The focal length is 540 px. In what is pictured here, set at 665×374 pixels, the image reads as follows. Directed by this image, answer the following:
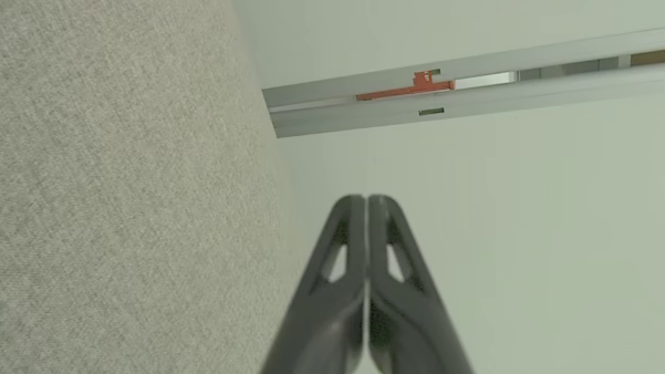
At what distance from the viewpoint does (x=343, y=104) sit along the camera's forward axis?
0.76m

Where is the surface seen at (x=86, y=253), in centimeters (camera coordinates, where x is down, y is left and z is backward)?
(2.6, 9.4, -20.8)

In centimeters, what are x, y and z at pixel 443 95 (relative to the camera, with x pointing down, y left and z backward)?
(-12.4, -15.1, -72.9)

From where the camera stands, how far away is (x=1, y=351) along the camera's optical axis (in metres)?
0.17

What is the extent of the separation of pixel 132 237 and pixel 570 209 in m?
0.70

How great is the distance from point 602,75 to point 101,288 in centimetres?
66.4

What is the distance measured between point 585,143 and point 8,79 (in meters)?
0.71

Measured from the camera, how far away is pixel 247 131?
37.4 centimetres

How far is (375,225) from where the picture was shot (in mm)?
91

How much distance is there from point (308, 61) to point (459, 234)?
1.153ft

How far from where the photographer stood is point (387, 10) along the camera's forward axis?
0.68 meters

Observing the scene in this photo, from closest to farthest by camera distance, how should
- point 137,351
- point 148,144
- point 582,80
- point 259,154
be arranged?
point 137,351, point 148,144, point 259,154, point 582,80

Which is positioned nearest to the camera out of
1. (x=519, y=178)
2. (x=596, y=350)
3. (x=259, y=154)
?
(x=259, y=154)

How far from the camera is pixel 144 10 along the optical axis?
26.2cm

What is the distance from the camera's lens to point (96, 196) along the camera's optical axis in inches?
8.53

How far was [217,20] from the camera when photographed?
34.8 centimetres

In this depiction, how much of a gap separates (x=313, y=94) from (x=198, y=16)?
1.452 feet

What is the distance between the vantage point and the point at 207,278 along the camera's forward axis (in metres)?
0.29

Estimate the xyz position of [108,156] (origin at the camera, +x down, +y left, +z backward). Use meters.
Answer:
(-0.013, 0.093, -0.226)

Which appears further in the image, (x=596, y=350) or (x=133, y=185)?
(x=596, y=350)

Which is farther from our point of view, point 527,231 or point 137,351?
point 527,231

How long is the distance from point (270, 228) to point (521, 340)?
2.301 ft

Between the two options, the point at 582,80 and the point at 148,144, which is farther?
the point at 582,80
